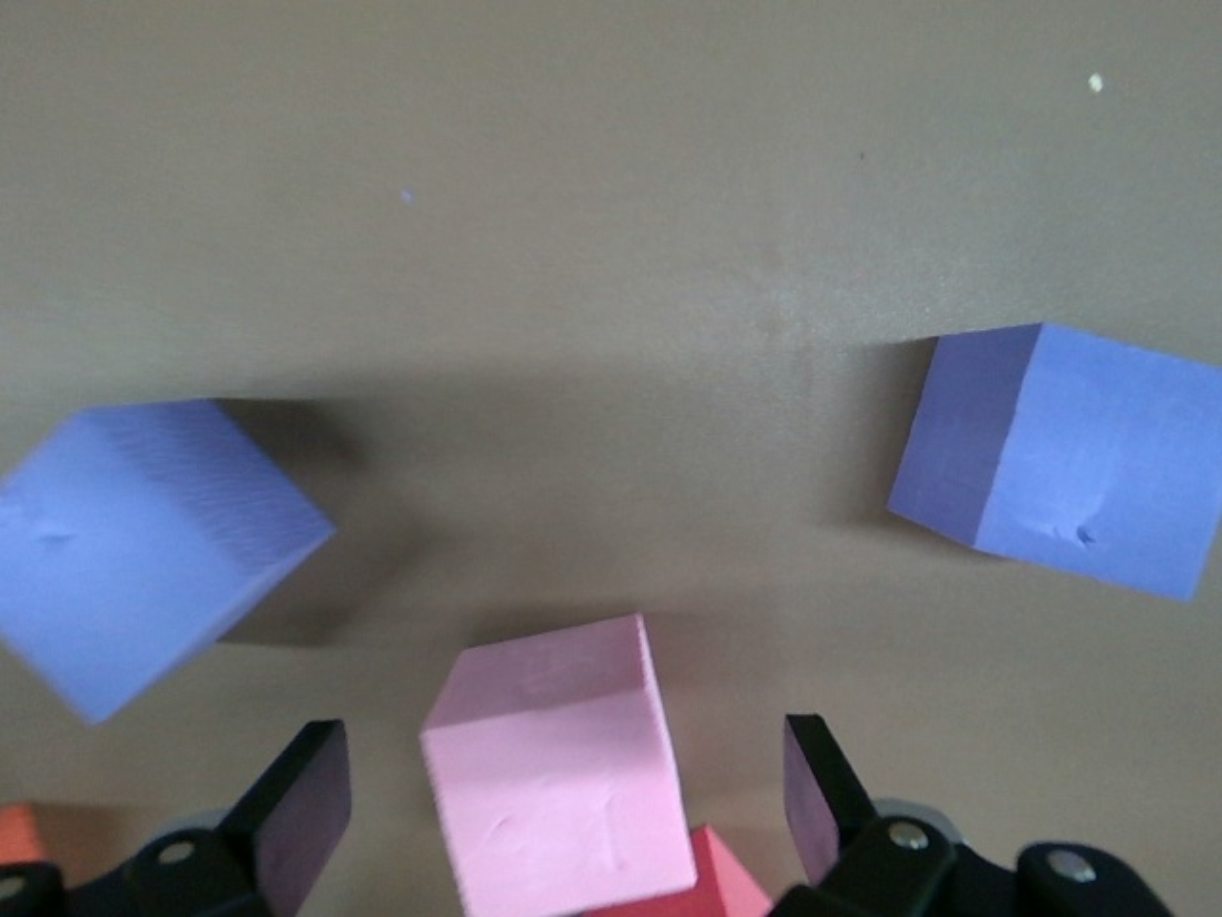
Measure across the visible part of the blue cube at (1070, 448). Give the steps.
Real span ≈ 5.8 cm
Endpoints: (1040, 562), (1100, 339)
Span in the image = sqrt((1100 - 1040)^2 + (562 - 339)^2) = 231 px
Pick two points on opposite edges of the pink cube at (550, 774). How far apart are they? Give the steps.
Real span ≈ 6.4 cm
Endpoints: (435, 799), (671, 749)
Span in the image = sqrt((671 - 435)^2 + (799 - 749)^2) = 241 px
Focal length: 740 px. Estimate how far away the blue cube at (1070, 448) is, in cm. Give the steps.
Distance = focal length * real span / span in the image = 740 * 5.8 / 231 = 18.6 cm
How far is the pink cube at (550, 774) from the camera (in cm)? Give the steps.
Distance = focal length * real span / span in the image = 740 * 6.4 / 241 = 19.7 cm
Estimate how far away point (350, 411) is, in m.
0.24
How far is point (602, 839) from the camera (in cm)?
19.6
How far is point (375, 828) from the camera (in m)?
0.26
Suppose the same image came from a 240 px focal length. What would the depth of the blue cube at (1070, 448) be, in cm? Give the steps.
Distance = focal length * real span / span in the image = 240 * 5.8 / 231 = 6.0 cm
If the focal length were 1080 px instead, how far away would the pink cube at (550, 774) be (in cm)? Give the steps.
Distance = focal length * real span / span in the image = 1080 * 6.4 / 241 = 28.7 cm
